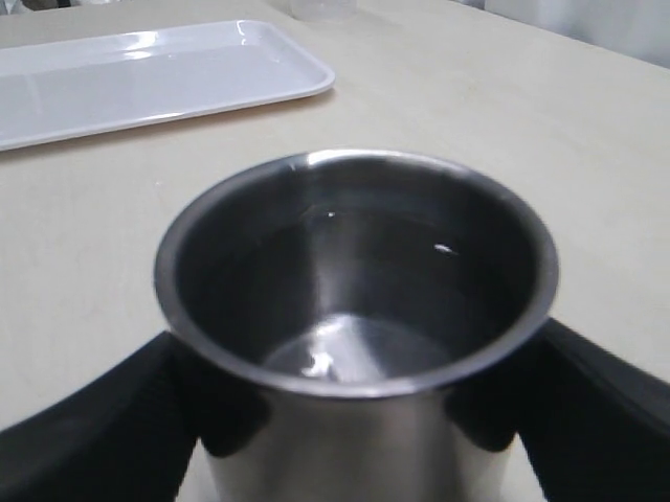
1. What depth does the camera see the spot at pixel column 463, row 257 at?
131 millimeters
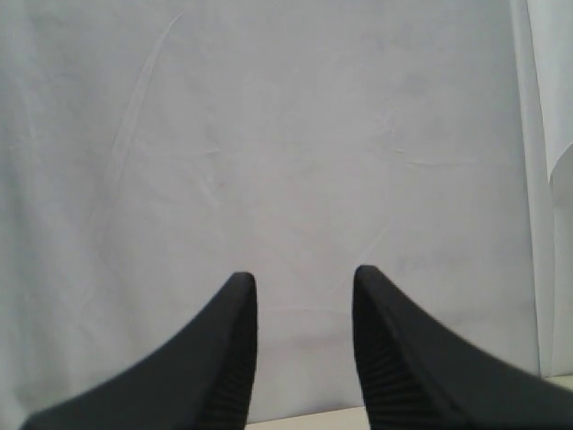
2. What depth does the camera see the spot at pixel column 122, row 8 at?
654 millimeters
